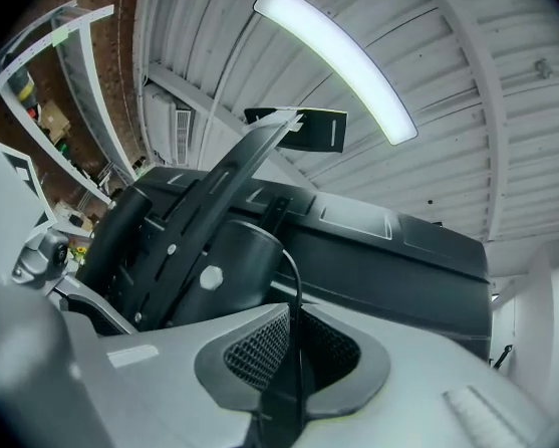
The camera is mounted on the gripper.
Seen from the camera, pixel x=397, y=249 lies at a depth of 21.7 centimetres.
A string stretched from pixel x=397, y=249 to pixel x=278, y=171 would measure 168.1 centimetres.
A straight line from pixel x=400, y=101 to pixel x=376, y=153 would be 71.7 centimetres long.
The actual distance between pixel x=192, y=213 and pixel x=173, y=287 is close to 8.8 centimetres.
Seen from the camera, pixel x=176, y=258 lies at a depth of 15.1 centimetres.
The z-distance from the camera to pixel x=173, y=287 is 13.7 centimetres.
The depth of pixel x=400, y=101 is 56.0 centimetres.
